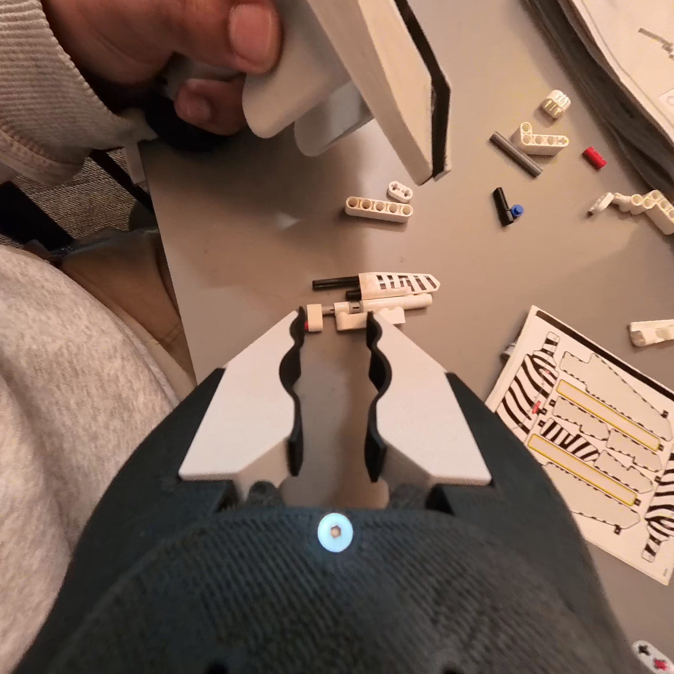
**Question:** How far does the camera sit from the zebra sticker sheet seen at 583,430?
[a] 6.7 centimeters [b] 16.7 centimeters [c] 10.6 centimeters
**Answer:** b

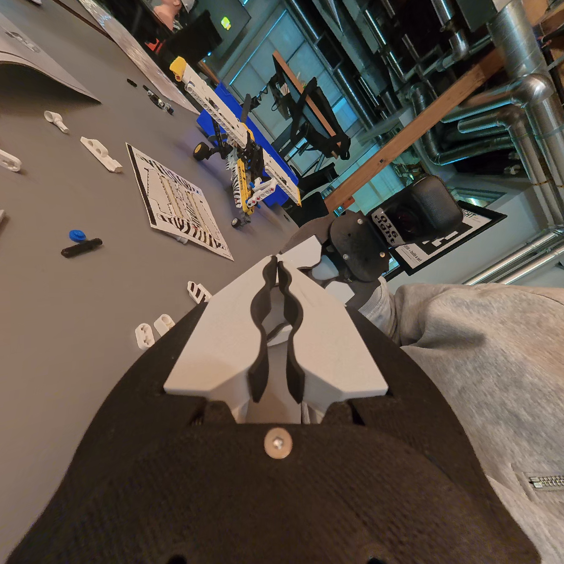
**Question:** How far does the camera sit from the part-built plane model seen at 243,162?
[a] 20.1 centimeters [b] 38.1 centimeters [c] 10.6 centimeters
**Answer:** b

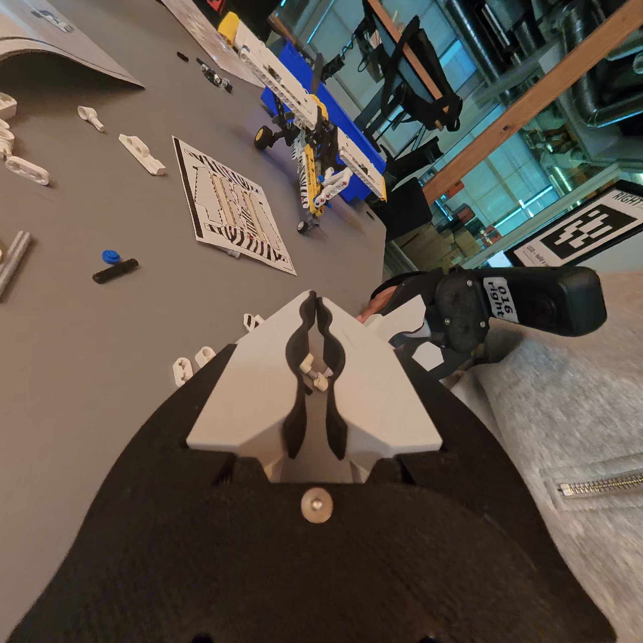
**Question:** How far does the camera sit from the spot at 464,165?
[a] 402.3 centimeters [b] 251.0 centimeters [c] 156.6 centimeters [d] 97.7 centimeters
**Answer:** b

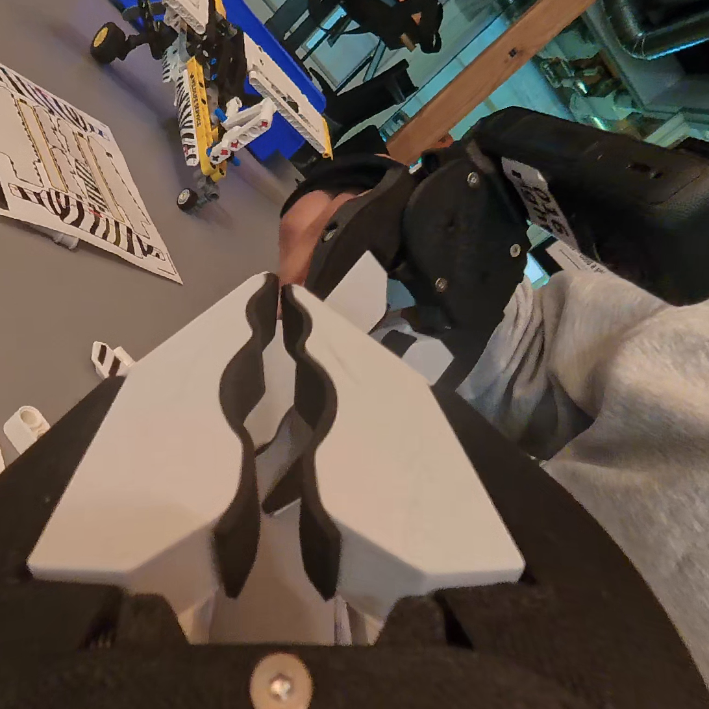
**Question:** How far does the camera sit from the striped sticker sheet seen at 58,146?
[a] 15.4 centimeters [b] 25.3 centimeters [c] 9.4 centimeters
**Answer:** b

